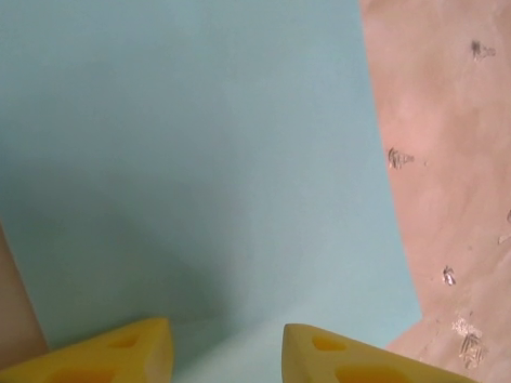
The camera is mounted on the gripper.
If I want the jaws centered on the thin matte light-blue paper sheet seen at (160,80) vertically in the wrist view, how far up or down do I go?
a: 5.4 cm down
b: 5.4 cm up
b
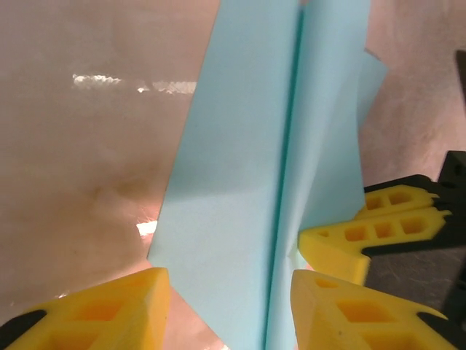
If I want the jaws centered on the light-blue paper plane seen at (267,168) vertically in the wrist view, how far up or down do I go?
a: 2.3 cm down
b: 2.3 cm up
b
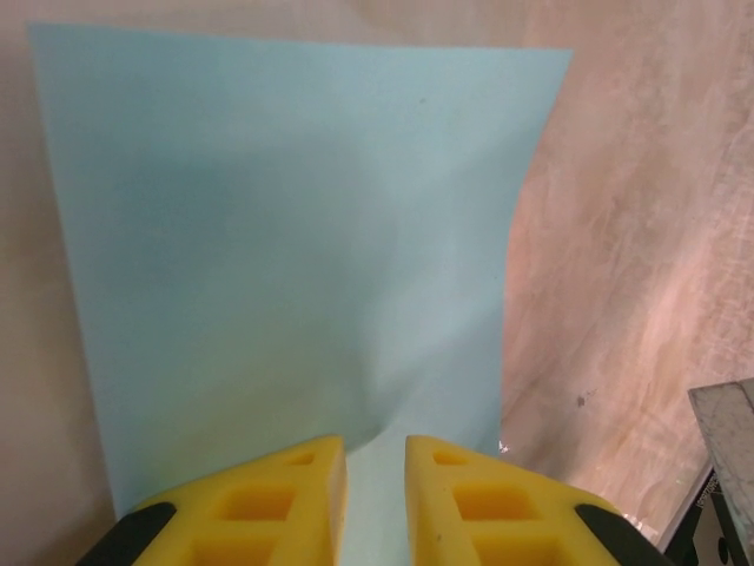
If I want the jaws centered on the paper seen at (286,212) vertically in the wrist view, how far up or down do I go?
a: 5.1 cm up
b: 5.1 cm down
a
